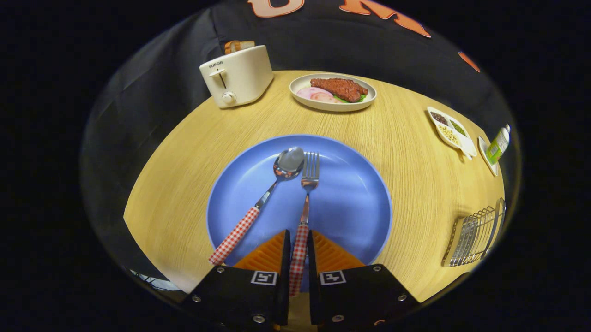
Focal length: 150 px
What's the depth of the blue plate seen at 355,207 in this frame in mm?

The depth is 163mm.

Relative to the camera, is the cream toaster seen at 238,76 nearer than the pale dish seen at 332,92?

Yes

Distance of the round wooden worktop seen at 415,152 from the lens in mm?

Estimated at 205mm.

